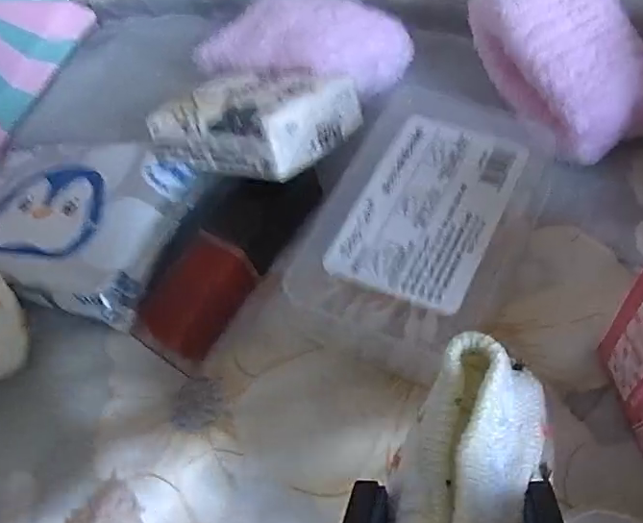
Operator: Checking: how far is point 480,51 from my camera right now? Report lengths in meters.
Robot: 0.192 m
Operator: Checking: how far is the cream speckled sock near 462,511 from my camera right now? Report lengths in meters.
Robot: 0.096 m
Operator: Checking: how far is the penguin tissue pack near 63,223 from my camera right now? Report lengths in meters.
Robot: 0.202 m
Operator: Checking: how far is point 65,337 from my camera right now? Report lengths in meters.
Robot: 0.195 m
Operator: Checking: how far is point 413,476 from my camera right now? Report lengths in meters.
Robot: 0.106 m
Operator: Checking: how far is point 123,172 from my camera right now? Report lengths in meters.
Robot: 0.206 m
